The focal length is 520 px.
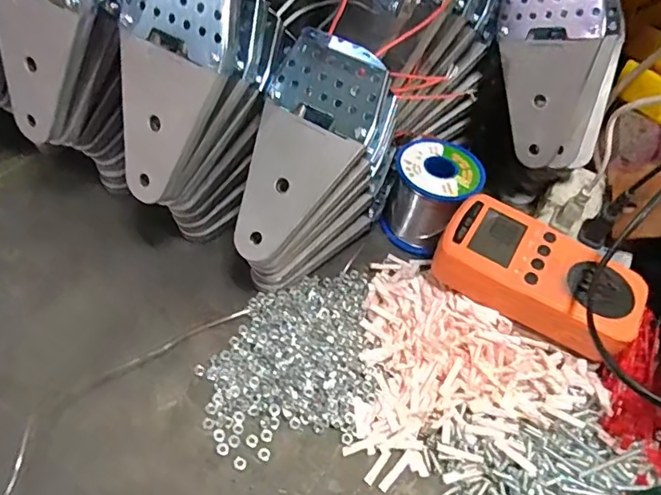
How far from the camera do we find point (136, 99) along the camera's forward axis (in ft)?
0.983

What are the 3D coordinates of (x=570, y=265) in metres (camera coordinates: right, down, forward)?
(0.154, 0.012, 0.333)

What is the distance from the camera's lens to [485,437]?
316 millimetres

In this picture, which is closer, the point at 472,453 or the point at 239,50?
the point at 239,50

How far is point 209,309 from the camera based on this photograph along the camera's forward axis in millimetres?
358

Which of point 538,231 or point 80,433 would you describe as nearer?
point 80,433

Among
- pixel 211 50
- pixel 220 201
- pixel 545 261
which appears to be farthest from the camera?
pixel 220 201

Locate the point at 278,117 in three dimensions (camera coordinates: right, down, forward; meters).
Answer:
(-0.032, -0.079, 0.316)

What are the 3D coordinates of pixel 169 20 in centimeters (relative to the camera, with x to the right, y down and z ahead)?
(-8.5, -12.0, 27.3)

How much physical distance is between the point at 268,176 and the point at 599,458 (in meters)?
0.260

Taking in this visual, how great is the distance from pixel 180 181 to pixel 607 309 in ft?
0.904

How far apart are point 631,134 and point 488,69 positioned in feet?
0.440

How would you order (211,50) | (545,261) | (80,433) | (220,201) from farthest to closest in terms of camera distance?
(220,201) → (545,261) → (80,433) → (211,50)

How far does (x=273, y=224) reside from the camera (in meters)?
0.320

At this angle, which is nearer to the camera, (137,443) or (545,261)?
(137,443)

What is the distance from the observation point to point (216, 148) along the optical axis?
1.084 ft

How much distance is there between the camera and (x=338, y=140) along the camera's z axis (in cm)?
30.7

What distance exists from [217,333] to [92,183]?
0.163 meters

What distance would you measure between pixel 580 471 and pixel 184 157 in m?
0.294

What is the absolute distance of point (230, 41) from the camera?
27.1 centimetres

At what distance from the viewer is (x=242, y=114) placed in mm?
327

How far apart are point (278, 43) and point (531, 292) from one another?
0.220 m

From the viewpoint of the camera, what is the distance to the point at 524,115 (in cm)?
39.0
